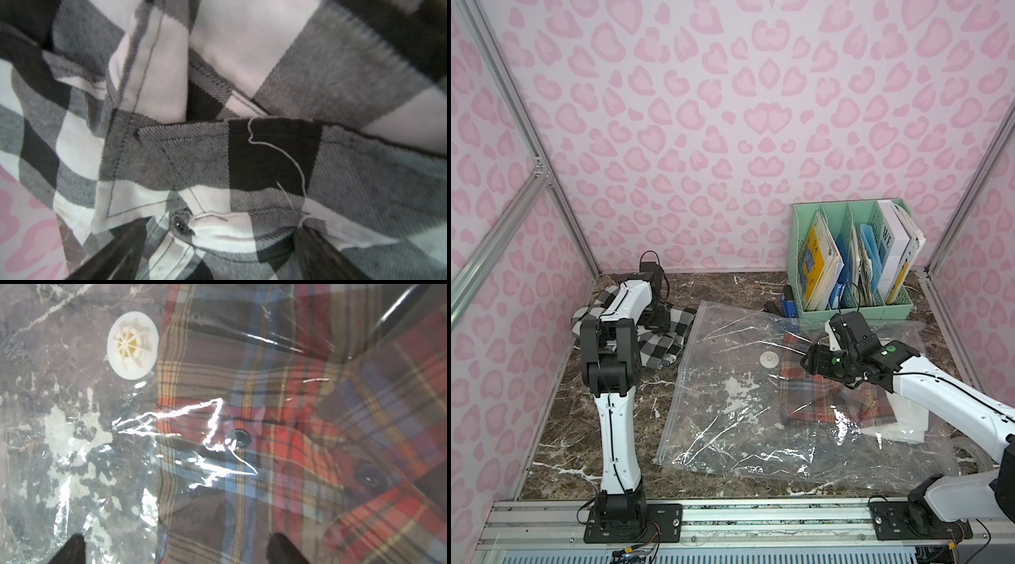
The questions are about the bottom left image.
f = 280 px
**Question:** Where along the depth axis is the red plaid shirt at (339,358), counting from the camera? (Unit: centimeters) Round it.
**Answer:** 16 cm

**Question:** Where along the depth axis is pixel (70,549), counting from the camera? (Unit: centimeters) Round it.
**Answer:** 8 cm

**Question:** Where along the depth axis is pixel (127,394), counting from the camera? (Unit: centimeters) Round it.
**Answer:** 24 cm

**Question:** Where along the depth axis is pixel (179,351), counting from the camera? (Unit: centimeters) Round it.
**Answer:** 17 cm

